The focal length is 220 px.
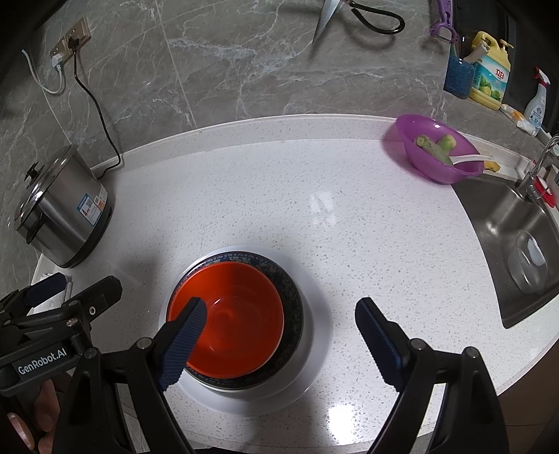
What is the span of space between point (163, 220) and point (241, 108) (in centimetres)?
28.0

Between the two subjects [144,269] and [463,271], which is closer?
[463,271]

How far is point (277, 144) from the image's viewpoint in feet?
1.431

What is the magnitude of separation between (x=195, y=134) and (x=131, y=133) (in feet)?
0.626

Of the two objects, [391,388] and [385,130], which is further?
[385,130]

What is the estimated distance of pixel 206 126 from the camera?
41.7 cm

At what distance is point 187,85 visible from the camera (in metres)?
0.326

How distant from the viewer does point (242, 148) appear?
1.463 feet

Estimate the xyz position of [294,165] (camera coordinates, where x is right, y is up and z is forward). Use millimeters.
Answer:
(27, 145, 393)

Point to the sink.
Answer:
(517, 251)

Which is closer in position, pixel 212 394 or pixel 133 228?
pixel 212 394

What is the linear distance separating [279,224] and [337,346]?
19.1 centimetres

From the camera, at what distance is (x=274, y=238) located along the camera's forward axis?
311 mm

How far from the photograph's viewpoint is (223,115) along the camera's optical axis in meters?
0.399

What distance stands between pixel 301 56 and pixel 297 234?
13.10 inches

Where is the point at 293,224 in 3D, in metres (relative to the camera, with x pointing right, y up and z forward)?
(0.019, 0.024, 0.320)

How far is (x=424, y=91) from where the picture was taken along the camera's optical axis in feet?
0.987

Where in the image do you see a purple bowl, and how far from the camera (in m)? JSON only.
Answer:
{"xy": [429, 166], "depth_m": 0.299}

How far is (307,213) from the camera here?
0.328 metres
